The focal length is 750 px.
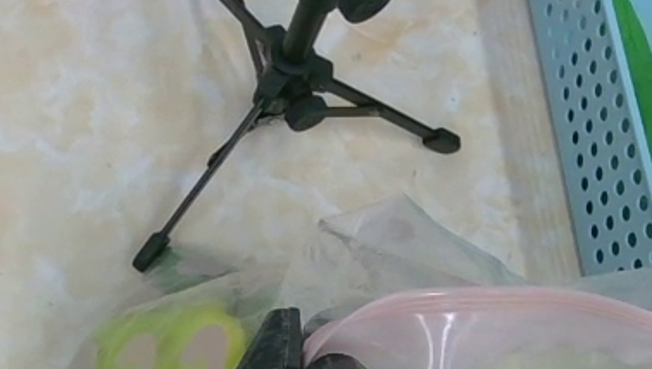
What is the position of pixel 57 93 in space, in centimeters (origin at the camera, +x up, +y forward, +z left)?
(4.9, 40.4, 14.6)

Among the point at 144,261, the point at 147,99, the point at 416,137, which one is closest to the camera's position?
the point at 144,261

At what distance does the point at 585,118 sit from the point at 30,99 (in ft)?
1.04

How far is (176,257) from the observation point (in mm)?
387

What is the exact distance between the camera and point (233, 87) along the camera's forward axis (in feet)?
1.43

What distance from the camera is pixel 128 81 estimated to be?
0.42m

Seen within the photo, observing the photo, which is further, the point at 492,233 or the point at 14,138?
the point at 492,233

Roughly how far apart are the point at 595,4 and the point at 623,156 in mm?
95

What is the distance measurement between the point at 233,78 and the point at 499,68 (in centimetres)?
17.5

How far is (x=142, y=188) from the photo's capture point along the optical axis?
0.40 meters

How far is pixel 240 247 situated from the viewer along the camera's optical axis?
399 mm

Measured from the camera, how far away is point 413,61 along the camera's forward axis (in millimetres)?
476

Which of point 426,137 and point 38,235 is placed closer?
point 38,235

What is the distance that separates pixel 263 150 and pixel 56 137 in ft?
0.37

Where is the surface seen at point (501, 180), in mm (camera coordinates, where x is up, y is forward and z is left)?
(2, 460, -106)

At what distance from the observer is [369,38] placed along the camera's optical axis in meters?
0.47

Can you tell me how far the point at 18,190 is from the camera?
0.38 m

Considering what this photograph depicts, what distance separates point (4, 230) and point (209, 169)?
10.8cm

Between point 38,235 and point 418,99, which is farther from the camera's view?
point 418,99

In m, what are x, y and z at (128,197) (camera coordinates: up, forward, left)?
(-0.007, 0.393, 0.105)

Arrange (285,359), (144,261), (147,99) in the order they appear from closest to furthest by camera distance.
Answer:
(285,359) < (144,261) < (147,99)

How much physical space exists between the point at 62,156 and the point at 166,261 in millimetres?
79

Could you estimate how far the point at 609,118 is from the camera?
42.8 centimetres
